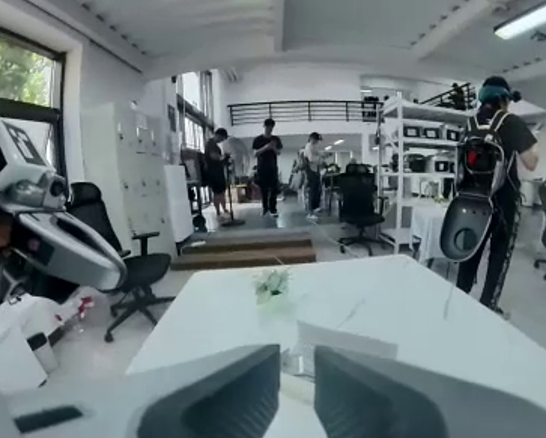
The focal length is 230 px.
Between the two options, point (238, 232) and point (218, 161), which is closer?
point (238, 232)

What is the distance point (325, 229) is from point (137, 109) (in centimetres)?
277.4

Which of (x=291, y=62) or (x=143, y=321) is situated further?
(x=291, y=62)

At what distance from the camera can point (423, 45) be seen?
7.493 ft

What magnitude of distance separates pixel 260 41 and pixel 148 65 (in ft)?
5.328

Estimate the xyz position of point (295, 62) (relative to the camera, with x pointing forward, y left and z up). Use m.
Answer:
(2.782, -0.265, 2.140)

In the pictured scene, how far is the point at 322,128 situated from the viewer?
469.8 centimetres

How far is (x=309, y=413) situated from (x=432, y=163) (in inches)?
127.19

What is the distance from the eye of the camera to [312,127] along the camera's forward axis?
470.9 centimetres

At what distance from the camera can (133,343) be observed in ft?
4.530

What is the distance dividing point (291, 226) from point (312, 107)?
278.4cm

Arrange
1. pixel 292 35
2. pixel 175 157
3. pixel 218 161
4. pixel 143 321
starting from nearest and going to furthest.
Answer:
pixel 143 321
pixel 292 35
pixel 175 157
pixel 218 161

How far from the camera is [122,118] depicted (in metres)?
1.884

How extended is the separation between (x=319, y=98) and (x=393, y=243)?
346.7cm

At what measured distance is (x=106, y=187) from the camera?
1883mm

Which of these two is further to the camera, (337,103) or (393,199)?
(337,103)

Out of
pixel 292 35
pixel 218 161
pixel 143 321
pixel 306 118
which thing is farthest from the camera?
pixel 306 118

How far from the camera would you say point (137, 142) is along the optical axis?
2.137 metres

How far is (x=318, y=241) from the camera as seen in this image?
311.5cm

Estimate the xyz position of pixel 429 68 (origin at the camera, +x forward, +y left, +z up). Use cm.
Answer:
(265.1, -229.6, 234.9)

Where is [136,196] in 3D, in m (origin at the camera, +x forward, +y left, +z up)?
(2.121, 1.360, 0.235)

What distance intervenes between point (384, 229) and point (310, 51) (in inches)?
106.83

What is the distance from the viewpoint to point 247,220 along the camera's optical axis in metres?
3.978
